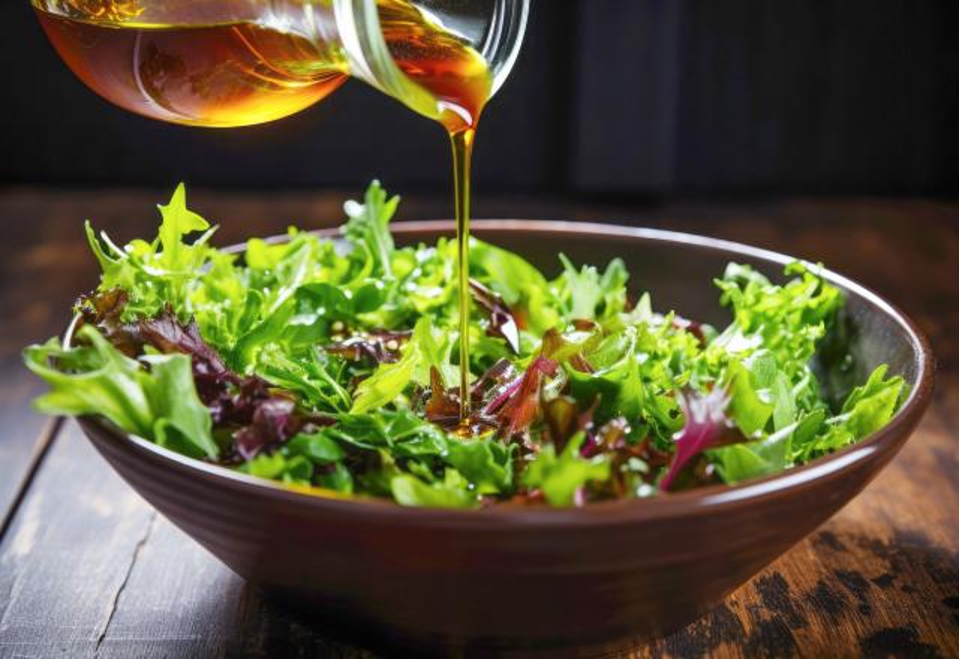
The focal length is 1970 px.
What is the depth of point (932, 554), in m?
0.744
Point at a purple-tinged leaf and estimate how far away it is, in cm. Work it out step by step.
Position in the image: (700, 429)
Edge pixels: (664, 490), (722, 388)
Span in pixels = sqrt((722 - 664)^2 + (490 - 388)^2) = 117 px
Actual span: about 3.6 cm
Depth = focal length * actual span / span in pixels = 1970 * 3.6 / 117 = 60.6 cm
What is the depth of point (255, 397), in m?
0.619
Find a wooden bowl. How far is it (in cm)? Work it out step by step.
Position in the image: (537, 544)
Edge pixels: (225, 562), (926, 400)
Span in pixels = sqrt((926 - 225)^2 + (562 - 400)^2) = 719 px
Actual span: about 21.1 cm
Depth = focal length * actual span / span in pixels = 1970 * 21.1 / 719 = 57.8 cm
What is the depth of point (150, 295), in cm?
69.1
